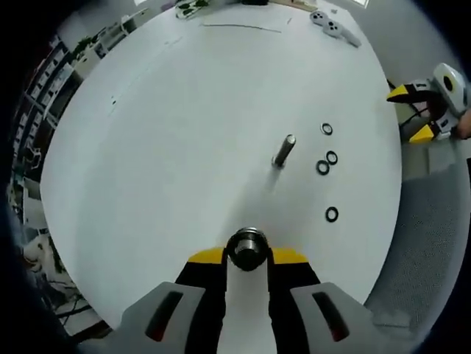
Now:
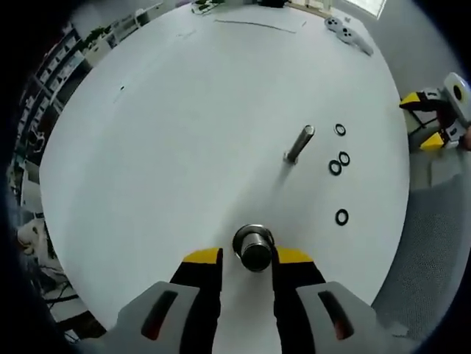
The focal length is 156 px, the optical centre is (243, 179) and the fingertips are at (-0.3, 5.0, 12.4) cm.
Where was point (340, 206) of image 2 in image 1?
[329, 204]
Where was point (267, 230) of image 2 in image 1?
[260, 232]
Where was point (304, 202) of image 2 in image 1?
[294, 203]
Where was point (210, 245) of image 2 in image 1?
[213, 245]
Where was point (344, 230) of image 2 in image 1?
[334, 227]
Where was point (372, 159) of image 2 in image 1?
[361, 155]
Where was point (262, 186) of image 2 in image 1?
[255, 190]
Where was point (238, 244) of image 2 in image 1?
[233, 247]
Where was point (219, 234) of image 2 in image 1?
[219, 237]
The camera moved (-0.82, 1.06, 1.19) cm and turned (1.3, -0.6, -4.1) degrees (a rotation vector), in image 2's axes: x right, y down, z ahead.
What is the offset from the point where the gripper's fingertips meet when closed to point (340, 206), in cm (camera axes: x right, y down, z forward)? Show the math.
In image 1: (329, 204)
Lens distortion: too large to triangulate
Depth ≈ 15.3 cm
Right of the camera ≈ 11.1 cm
Down from the camera ≈ 3.1 cm
From the fingertips = (right, down, depth) - fingertips = (11.1, 3.1, 15.3) - (-0.3, 5.0, 12.4) = (11.4, -1.9, 2.9) cm
Is that point where the fingertips would close? no
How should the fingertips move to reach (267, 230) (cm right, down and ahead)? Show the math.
In image 1: (260, 232)
Lens distortion: small
Without the rotation = (260, 232) rotated by (-1.3, 0.6, 4.1) degrees = (258, 237)
Parallax in x = 258 - 267 = -9 px, too small to triangulate
Depth ≈ 15.1 cm
Right of the camera ≈ 2.4 cm
Down from the camera ≈ 5.2 cm
From the fingertips = (right, down, depth) - fingertips = (2.4, 5.2, 15.1) - (-0.3, 5.0, 12.4) = (2.7, 0.2, 2.7) cm
Is that point where the fingertips would close? no
